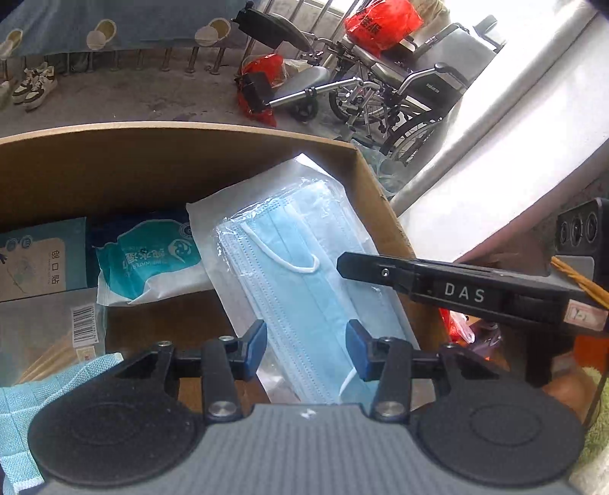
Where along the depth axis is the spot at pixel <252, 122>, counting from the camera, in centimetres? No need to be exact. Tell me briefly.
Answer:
The spot at pixel <252, 122> lies at roughly 120cm from the camera.
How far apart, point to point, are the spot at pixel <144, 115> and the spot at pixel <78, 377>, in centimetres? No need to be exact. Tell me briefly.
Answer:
The spot at pixel <144, 115> and the spot at pixel <78, 377> are 119cm apart.
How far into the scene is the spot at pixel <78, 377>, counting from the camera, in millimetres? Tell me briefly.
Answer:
The depth of the spot at pixel <78, 377> is 125mm.
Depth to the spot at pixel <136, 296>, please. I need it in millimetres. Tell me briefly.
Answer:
Measured from the camera, the spot at pixel <136, 296> is 173mm away.
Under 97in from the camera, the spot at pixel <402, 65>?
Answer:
yep
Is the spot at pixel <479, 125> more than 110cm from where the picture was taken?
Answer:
nope
